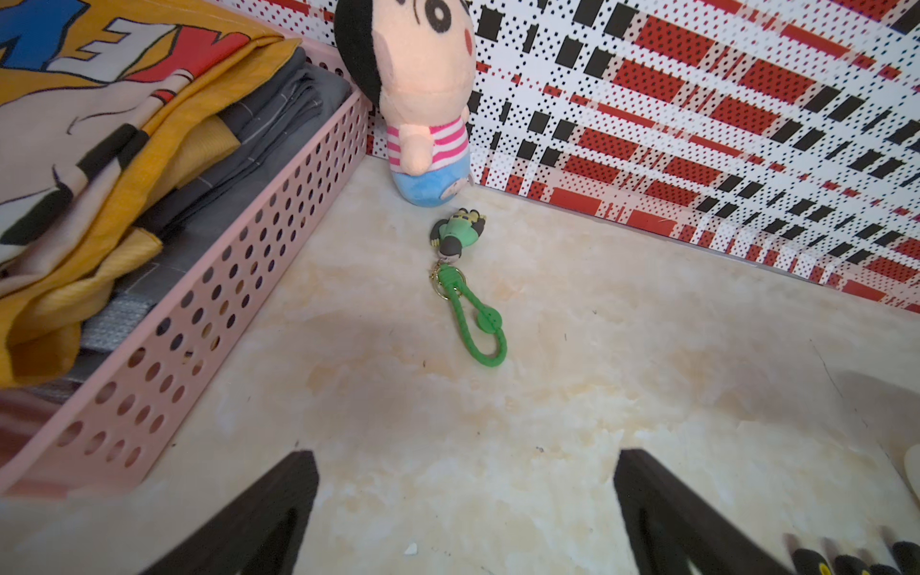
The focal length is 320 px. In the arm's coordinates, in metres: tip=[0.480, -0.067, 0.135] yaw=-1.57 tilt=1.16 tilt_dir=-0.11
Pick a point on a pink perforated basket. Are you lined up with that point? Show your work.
Pink perforated basket: pixel (91, 448)
Where the gripper would land if lowered straight down: (411, 514)
Offset right in the image ≈ -0.136 m
Offset up in the image ≈ 0.012 m
Image right, in the arm's axes = (cos(yaw), sin(yaw)) = (cos(-1.57), sin(-1.57)) = (0.001, -1.000)
Image up, in the arm's axes = (-sin(yaw), cos(yaw)) = (1.000, 0.001)
Move = offset right * image right + offset up * image up = -0.136 * (0.001, -1.000) + 0.012 * (1.000, 0.001) = (0.012, 0.136) m
Goal = tip + move = (0.480, -0.067) + (0.012, 0.136) = (0.492, 0.069) m
Distance to move = sqrt(0.012^2 + 0.136^2) = 0.137 m
Lined up (within 0.02 m)? 0.137 >= 0.02, so no
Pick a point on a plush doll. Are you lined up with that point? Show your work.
Plush doll: pixel (407, 49)
Where the gripper would land if lowered straight down: (411, 514)
Offset right in the image ≈ -0.044 m
Offset up in the image ≈ 0.227 m
Image right, in the arm's axes = (cos(yaw), sin(yaw)) = (cos(-1.57), sin(-1.57)) = (0.001, -1.000)
Image up, in the arm's axes = (-sin(yaw), cos(yaw)) = (1.000, 0.001)
Move = offset right * image right + offset up * image up = -0.044 * (0.001, -1.000) + 0.227 * (1.000, 0.001) = (0.227, 0.044) m
Goal = tip + move = (0.480, -0.067) + (0.227, 0.044) = (0.707, -0.023) m
Distance to move = sqrt(0.227^2 + 0.044^2) = 0.231 m
Lined up (within 0.02 m)? 0.231 >= 0.02, so no
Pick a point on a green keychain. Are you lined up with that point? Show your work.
Green keychain: pixel (455, 234)
Where the gripper would land if lowered straight down: (411, 514)
Offset right in the image ≈ 0.017 m
Offset up in the image ≈ 0.198 m
Image right, in the arm's axes = (cos(yaw), sin(yaw)) = (cos(-1.57), sin(-1.57)) = (0.001, -1.000)
Image up, in the arm's axes = (-sin(yaw), cos(yaw)) = (1.000, 0.001)
Move = offset right * image right + offset up * image up = 0.017 * (0.001, -1.000) + 0.198 * (1.000, 0.001) = (0.198, -0.017) m
Goal = tip + move = (0.480, -0.067) + (0.198, -0.017) = (0.678, -0.084) m
Distance to move = sqrt(0.198^2 + (-0.017)^2) = 0.199 m
Lined up (within 0.02 m)? 0.199 >= 0.02, so no
